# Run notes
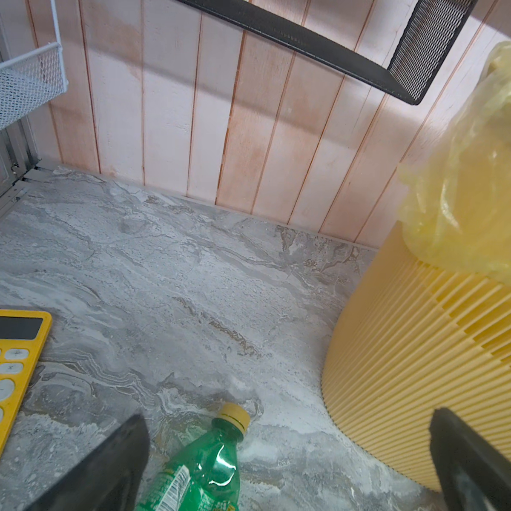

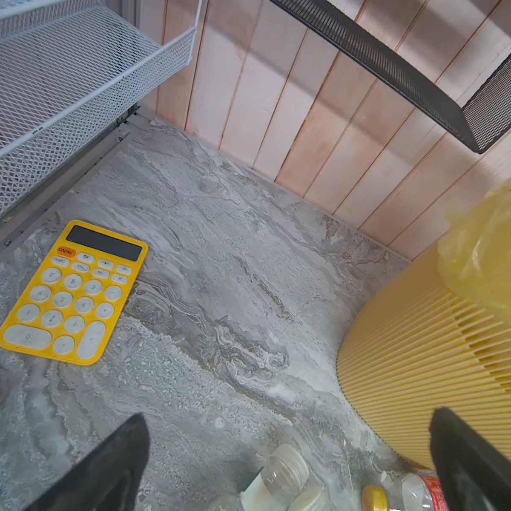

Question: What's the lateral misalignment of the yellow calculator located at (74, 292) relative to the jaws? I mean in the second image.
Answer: 8.6 inches to the left.

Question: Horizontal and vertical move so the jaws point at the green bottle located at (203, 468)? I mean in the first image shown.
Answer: 2.7 inches to the left, then 6.1 inches down.

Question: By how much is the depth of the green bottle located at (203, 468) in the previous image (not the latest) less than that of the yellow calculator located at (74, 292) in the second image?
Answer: 2.6 inches.

